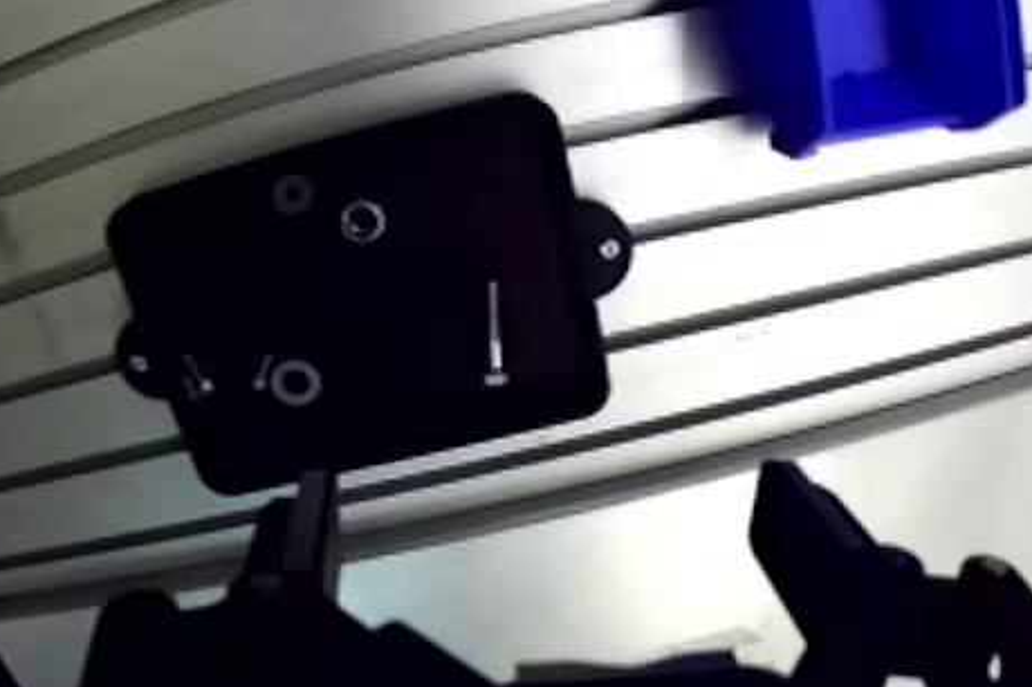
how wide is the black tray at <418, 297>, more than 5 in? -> yes
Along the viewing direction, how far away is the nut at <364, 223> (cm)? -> approximately 36.5 cm
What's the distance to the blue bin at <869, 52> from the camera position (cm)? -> approximately 32.8 cm
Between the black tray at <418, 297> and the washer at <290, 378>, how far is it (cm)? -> approximately 7.1 cm
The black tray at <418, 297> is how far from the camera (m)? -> approximately 0.381 m
